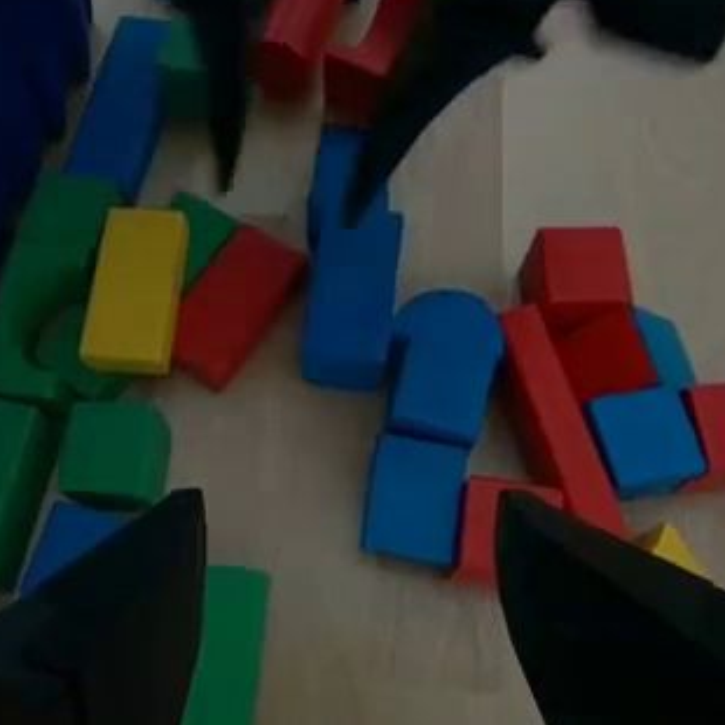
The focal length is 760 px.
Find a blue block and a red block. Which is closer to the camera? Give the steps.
Blue block: at (639, 422), depth ~ 24.3 cm
Red block: at (239, 295), depth ~ 28.1 cm
Comparison: 24.3 < 28.1
Closer to the camera: blue block
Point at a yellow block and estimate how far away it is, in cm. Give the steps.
Pixel: (146, 239)
Endpoints: (91, 284), (179, 297)
Apparent span = sqrt((179 - 91)**2 + (297 - 284)**2) = 89 px
True span ~ 3.1 cm
Depth = focal length * true span / apparent span = 760 * 3.1 / 89 = 26.5 cm
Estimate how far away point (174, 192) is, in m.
0.32
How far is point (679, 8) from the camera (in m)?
0.18
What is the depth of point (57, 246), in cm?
27.6
